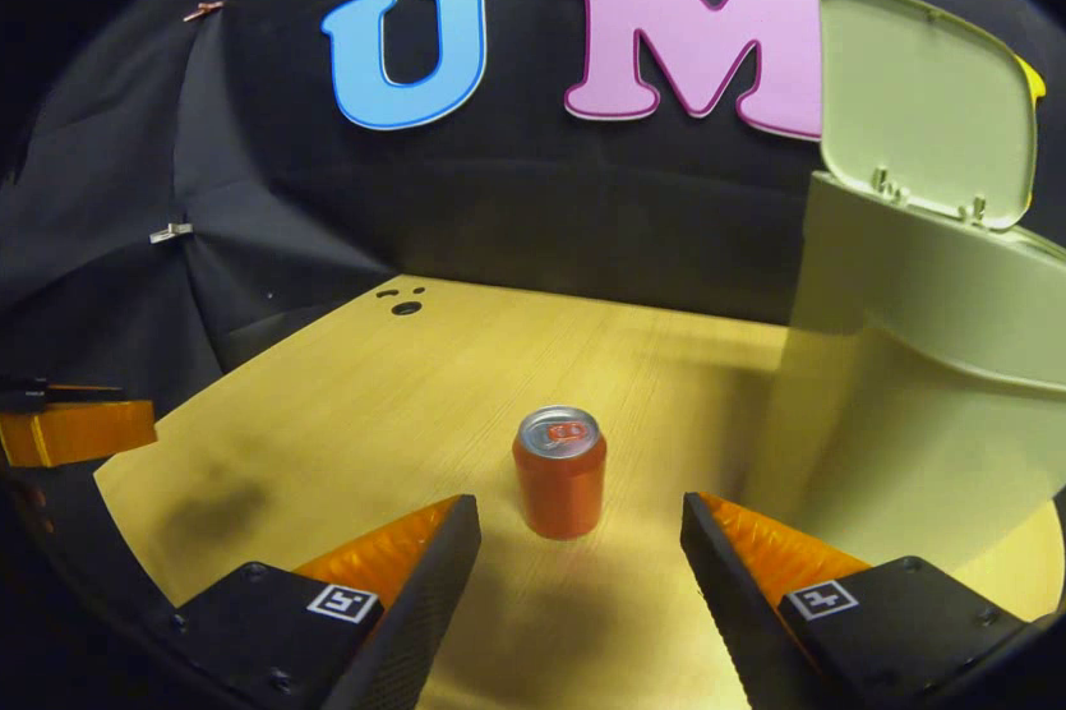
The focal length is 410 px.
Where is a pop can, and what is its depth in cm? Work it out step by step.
Location: (557, 450)
Edge pixels: (517, 472), (603, 472)
Size in the image = 603 - 517 = 86 px
Real size: about 5.5 cm
Depth = focal length * real size / size in the image = 410 * 5.5 / 86 = 26.2 cm
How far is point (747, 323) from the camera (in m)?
0.603
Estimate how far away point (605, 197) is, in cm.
53.1
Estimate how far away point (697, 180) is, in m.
0.469
